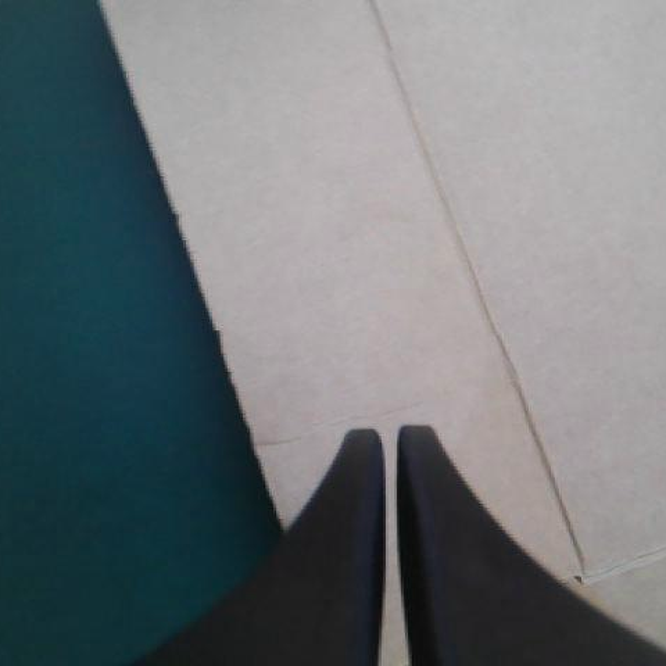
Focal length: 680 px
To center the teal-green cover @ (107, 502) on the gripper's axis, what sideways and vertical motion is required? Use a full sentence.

In the gripper's own frame, pointing the fingers straight at the teal-green cover @ (107, 502) calls for a shift of 0.101 m left and 0.087 m down.

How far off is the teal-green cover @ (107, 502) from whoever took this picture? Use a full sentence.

Measured from the camera, the teal-green cover @ (107, 502) is 0.251 m away.

